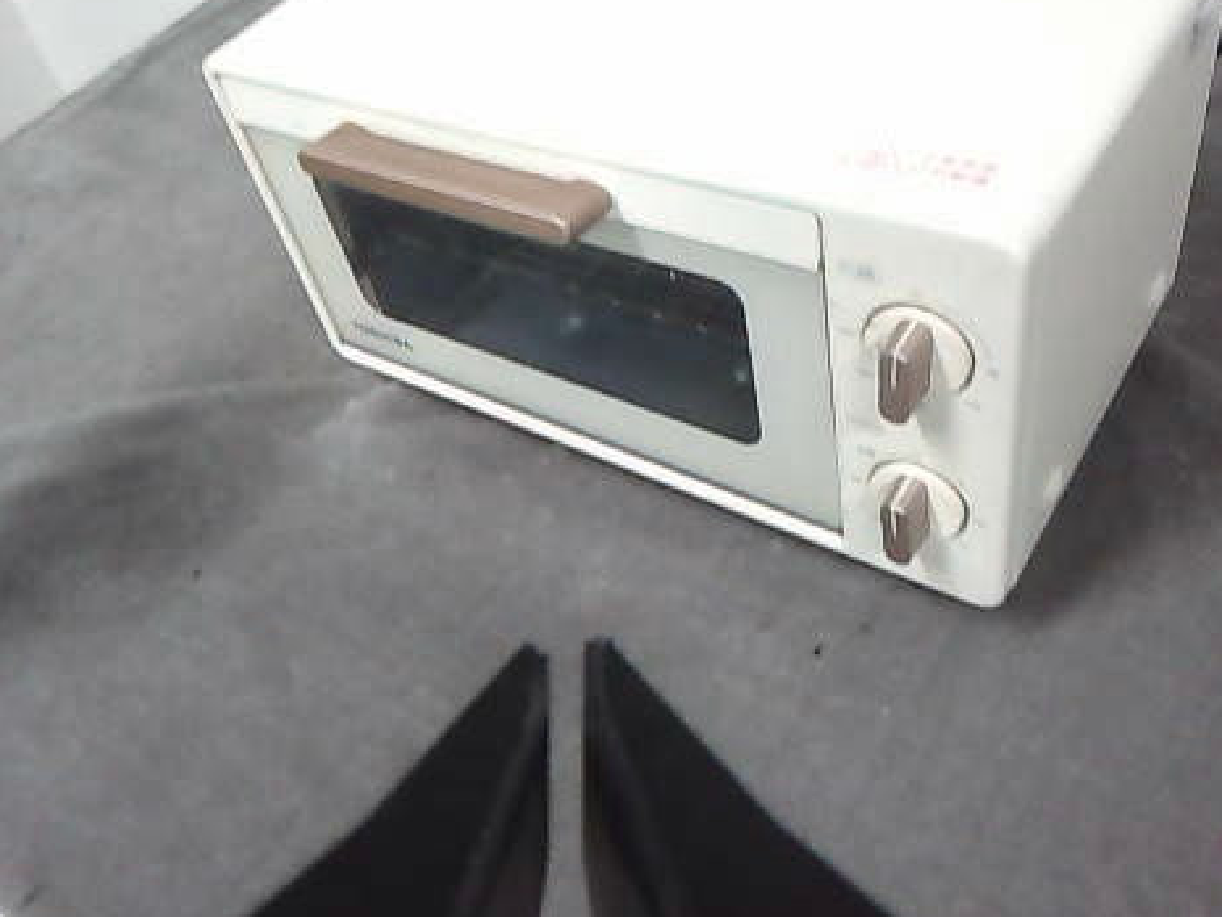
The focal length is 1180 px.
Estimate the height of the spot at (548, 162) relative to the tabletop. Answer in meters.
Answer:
0.194
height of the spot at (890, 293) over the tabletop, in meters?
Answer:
0.176
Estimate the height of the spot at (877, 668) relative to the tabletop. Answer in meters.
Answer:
0.000
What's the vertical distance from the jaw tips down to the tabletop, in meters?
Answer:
0.326
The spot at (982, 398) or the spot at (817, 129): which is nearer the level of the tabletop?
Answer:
spot at (982, 398)
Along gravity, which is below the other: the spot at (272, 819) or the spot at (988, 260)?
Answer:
spot at (272, 819)
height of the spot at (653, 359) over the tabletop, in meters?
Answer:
0.097
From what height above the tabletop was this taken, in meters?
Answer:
0.432
